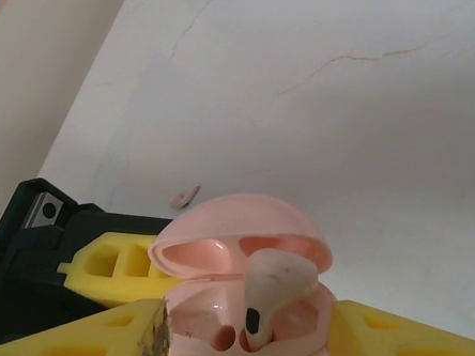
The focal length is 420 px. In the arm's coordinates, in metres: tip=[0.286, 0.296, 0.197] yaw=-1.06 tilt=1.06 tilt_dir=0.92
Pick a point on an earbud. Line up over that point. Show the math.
Earbud: pixel (281, 277)
Going straight down, the gripper lands at: (251, 320)
Gap right in the picture ≈ 0.009 m
Gap up in the picture ≈ 0.009 m
Picture right, in the arm's axes = (cos(yaw), sin(yaw)) = (cos(-1.06), sin(-1.06)) = (0.489, -0.872)
Picture up, in the arm's axes = (-sin(yaw), cos(yaw)) = (0.872, 0.489)
Move = gap right × picture right + gap up × picture up = 0.009 × (0.489, -0.872) + 0.009 × (0.872, 0.489) = (0.012, -0.003) m
Target = tip + move = (0.286, 0.296) + (0.012, -0.003) = (0.298, 0.293) m
Distance to move = √(0.012² + (-0.003)²) = 0.012 m
Lined up before the move (within 0.02 m)? 0.012 < 0.02, so yes
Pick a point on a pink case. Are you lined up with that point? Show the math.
Pink case: pixel (205, 247)
Going straight down, the gripper lands at: (251, 320)
Gap right in the picture ≈ -0.014 m
Gap up in the picture ≈ 0.019 m
Picture right, in the arm's axes = (cos(yaw), sin(yaw)) = (cos(-1.06), sin(-1.06)) = (0.489, -0.872)
Picture up, in the arm's axes = (-sin(yaw), cos(yaw)) = (0.872, 0.489)
Move = gap right × picture right + gap up × picture up = -0.014 × (0.489, -0.872) + 0.019 × (0.872, 0.489) = (0.010, 0.021) m
Target = tip + move = (0.286, 0.296) + (0.010, 0.021) = (0.296, 0.317) m
Distance to move = √(0.010² + 0.021²) = 0.023 m
Lined up (within 0.02 m)? 0.023 ≥ 0.02, so no
